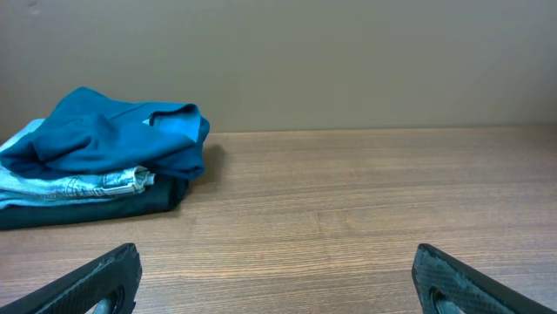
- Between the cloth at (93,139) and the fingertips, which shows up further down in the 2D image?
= the fingertips
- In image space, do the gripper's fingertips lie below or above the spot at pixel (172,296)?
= above
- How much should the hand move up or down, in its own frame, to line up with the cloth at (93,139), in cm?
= down by 6.8
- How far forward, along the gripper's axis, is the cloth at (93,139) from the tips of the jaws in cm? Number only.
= 26.9
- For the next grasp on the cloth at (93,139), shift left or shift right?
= left
